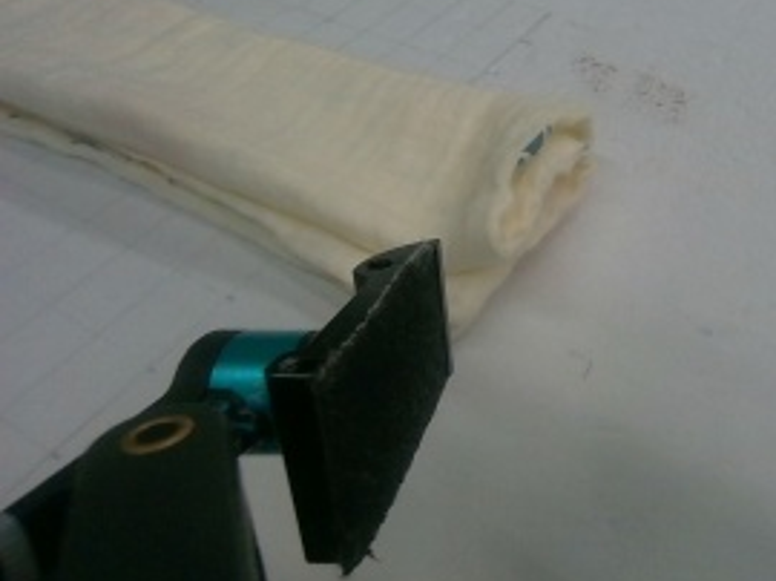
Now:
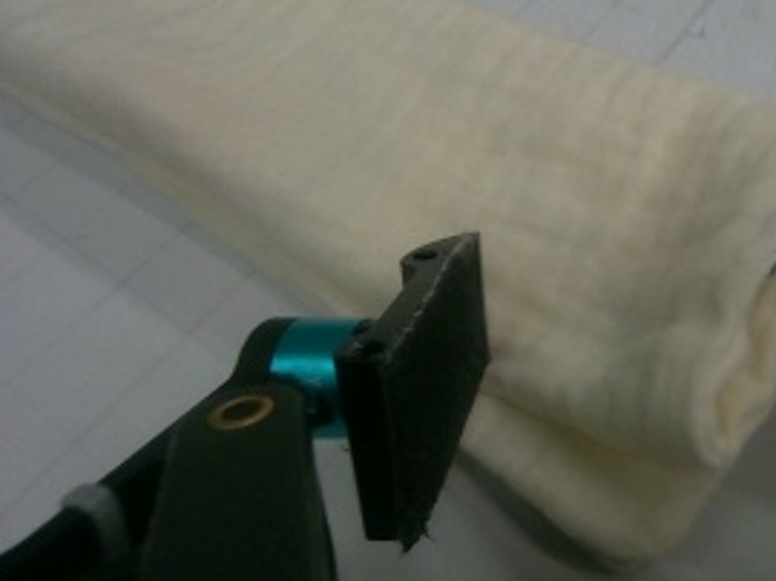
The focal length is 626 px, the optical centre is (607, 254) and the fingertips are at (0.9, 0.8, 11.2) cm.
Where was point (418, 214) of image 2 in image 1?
[319, 171]
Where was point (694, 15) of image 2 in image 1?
[492, 62]
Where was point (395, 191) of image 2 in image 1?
[304, 161]
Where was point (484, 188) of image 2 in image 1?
[360, 154]
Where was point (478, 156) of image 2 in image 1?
[357, 138]
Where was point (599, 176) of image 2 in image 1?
[433, 143]
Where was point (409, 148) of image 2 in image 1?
[312, 136]
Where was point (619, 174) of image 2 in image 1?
[445, 140]
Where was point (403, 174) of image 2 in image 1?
[309, 151]
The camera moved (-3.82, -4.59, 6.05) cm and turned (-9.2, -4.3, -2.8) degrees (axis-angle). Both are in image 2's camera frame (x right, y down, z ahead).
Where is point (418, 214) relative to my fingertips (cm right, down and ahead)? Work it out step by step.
Same point in image 1: (319, 171)
Lens distortion: small
With the camera's turn undone = (319, 171) rotated by (9.2, 4.3, 2.8) degrees = (372, 57)
Parallax in y = 57 - 214 = -157 px
Pixels from centre = 57 - 254 = -197 px
Depth = (focal length * move down - pixels from centre * move ahead) / parallax = (626 * (-4.59) - (-197) * 6.05) / (-157) = (-2873.34 - (-1191.85)) / (-157) = -1681.49 / (-157) = 10.7 cm
Right of the camera = (x - centre x) * depth / focal length = (418 - 607) * 10.7 / 626 = -3.2 cm
Down from the camera = (y - centre y) * depth / focal length = (214 - 254) * 10.7 / 626 = -0.7 cm
From the fingertips = (right, down, depth) - fingertips = (-3.2, -0.7, 10.7) - (0.9, 0.8, 11.2) = (-4.1, -1.5, -0.5) cm
Between the fingers? maybe
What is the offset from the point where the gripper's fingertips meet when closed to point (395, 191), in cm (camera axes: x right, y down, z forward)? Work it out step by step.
Same point in image 1: (304, 161)
Lens distortion: small
With the camera's turn undone = (304, 161) rotated by (9.2, 4.3, 2.8) degrees = (357, 46)
Parallax in y = 46 - 191 = -145 px
Pixels from centre = 46 - 254 = -208 px
Depth = (focal length * move down - pixels from centre * move ahead) / parallax = (626 * (-4.59) - (-208) * 6.05) / (-145) = (-2873.34 - (-1258.4)) / (-145) = -1614.94 / (-145) = 11.1 cm
Right of the camera = (x - centre x) * depth / focal length = (395 - 607) * 11.1 / 626 = -3.8 cm
Down from the camera = (y - centre y) * depth / focal length = (191 - 254) * 11.1 / 626 = -1.1 cm
From the fingertips = (right, down, depth) - fingertips = (-3.8, -1.1, 11.1) - (0.9, 0.8, 11.2) = (-4.7, -1.9, -0.1) cm
Between the fingers? no
